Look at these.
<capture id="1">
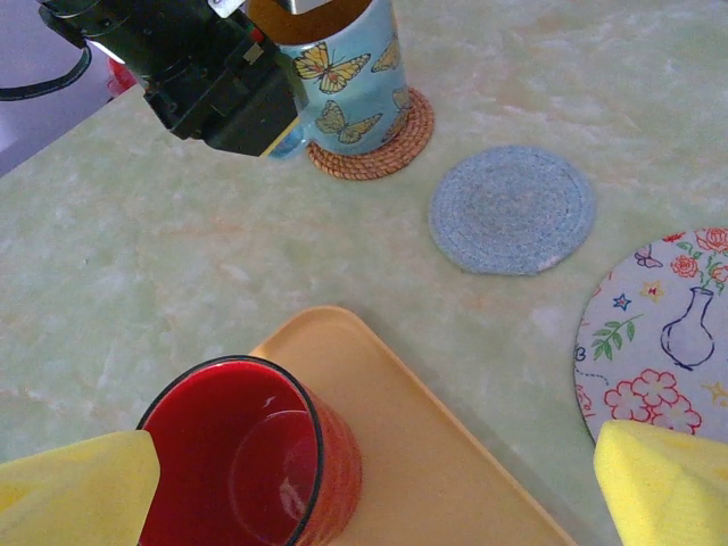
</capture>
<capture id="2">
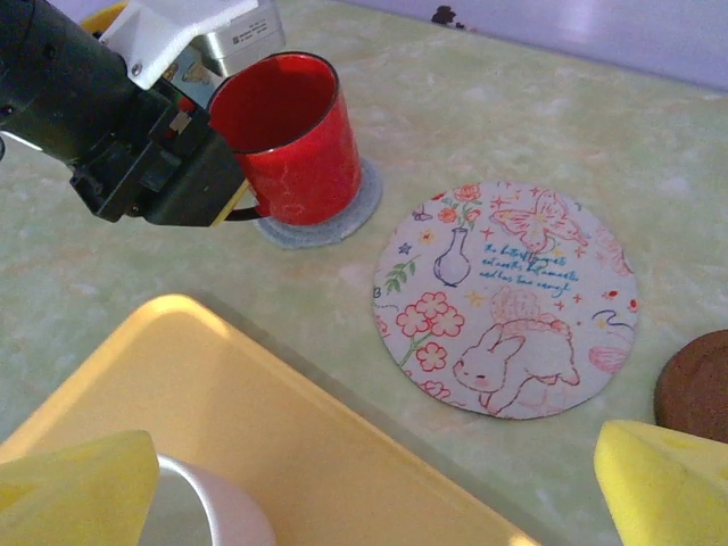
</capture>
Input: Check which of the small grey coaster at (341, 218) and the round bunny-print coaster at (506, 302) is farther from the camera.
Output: The small grey coaster
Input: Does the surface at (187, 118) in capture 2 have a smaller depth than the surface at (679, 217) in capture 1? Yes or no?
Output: Yes
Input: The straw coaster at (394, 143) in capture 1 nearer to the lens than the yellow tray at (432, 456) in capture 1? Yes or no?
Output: No
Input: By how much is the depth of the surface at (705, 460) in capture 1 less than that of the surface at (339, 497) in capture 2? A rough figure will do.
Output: 17 centimetres
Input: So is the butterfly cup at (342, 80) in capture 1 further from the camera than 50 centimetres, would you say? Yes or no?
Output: No
